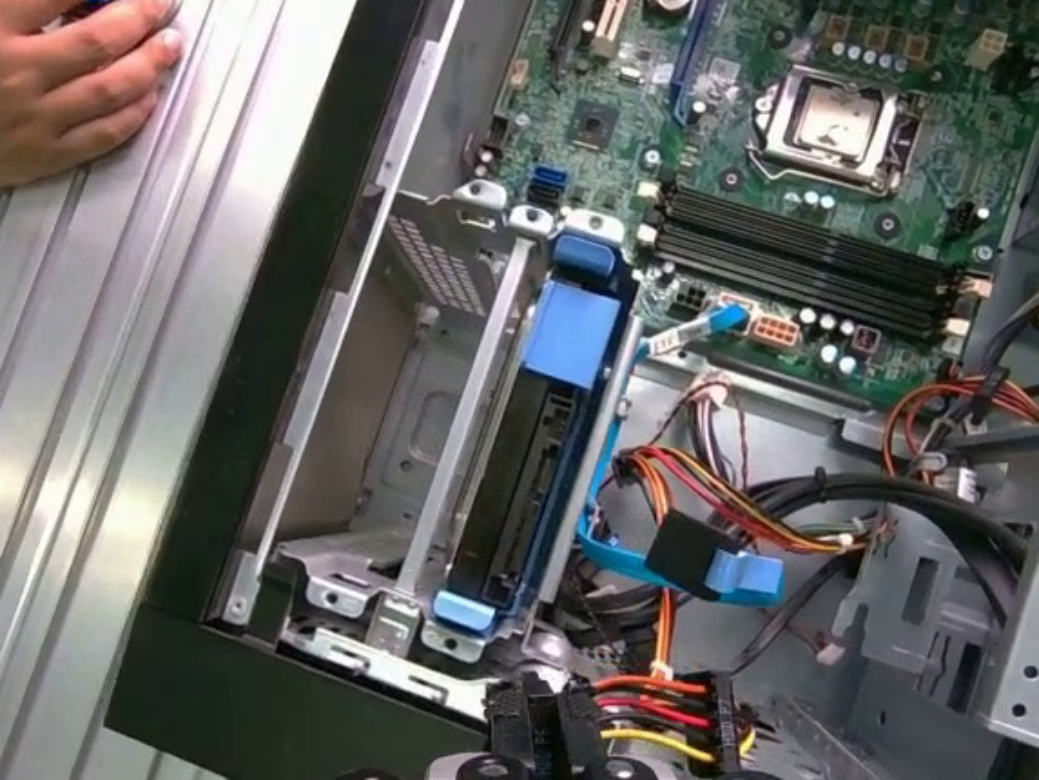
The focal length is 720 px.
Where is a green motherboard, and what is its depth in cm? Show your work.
Location: (860, 133)
Opposite edges: (535, 202), (1018, 202)
Apparent size = 1018 − 535 = 483 px
Real size ≈ 22.6 cm
Depth = focal length × real size / apparent size = 720 × 22.6 / 483 = 33.7 cm
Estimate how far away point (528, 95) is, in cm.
35.9
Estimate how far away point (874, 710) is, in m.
0.308
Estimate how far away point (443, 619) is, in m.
0.203
